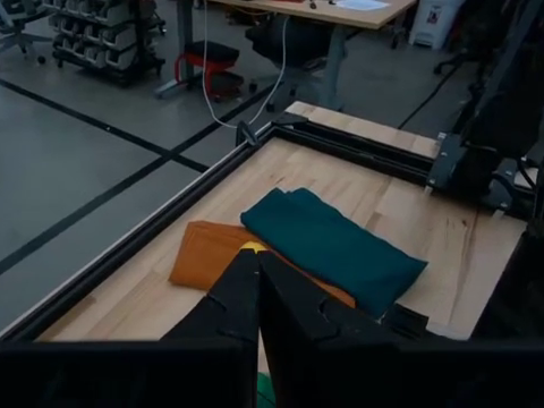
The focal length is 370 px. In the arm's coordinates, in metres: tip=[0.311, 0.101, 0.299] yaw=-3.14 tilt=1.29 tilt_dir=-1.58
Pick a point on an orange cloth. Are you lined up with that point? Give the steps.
Orange cloth: pixel (212, 243)
Where the gripper would land, going straight down: below the image
Error right in the image: about -0.013 m
Error up in the image: about 0.315 m
Image right, in the arm's axes = (cos(yaw), sin(yaw)) = (cos(-3.14), sin(-3.14)) = (-1.000, -0.002)
Image up, in the arm's axes = (-sin(yaw), cos(yaw)) = (0.002, -1.000)
Move = error right * image right + error up * image up = -0.013 * (-1.000, -0.002) + 0.315 * (0.002, -1.000) = (0.014, -0.315) m
Goal = tip + move = (0.311, 0.101) + (0.014, -0.315) = (0.325, -0.214) m
Distance to move = sqrt(0.014^2 + (-0.315)^2) = 0.315 m
Lined up (within 0.02 m)? 0.315 >= 0.02, so no
